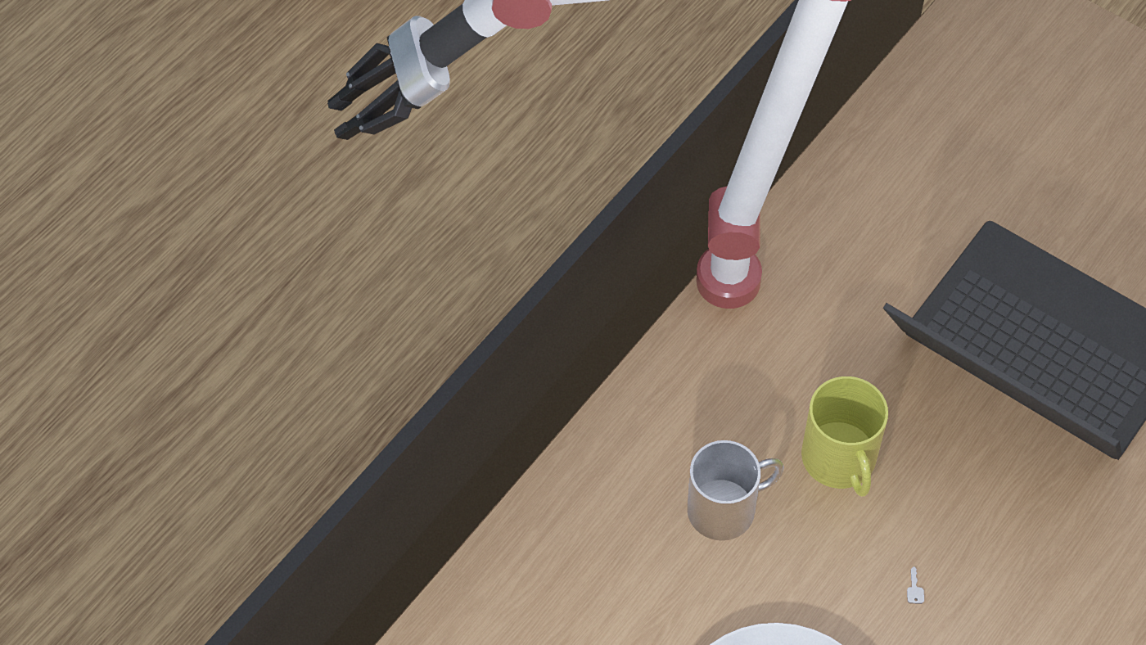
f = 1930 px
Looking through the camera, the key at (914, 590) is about 2.27 m away.
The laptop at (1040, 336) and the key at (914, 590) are 0.39 m apart.
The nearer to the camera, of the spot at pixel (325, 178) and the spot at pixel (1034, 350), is the spot at pixel (1034, 350).
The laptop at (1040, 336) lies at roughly 2.44 m from the camera.
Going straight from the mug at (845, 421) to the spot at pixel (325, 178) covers 1.57 m.
